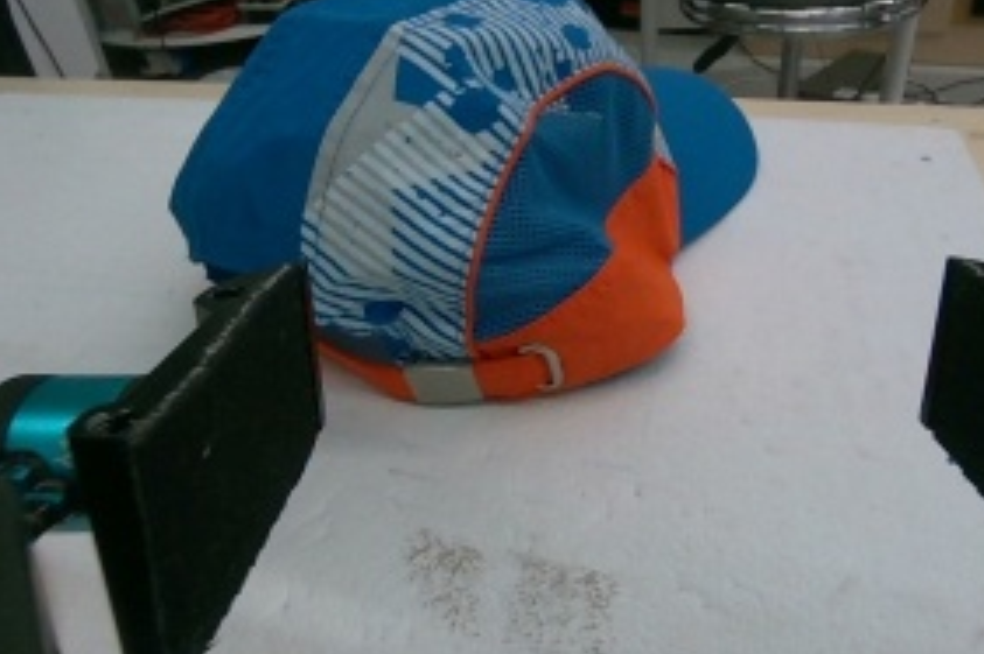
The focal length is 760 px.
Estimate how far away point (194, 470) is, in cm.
7.0
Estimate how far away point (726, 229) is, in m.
0.300
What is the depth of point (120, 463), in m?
0.061
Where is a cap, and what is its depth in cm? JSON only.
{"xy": [446, 152], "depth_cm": 19.1}
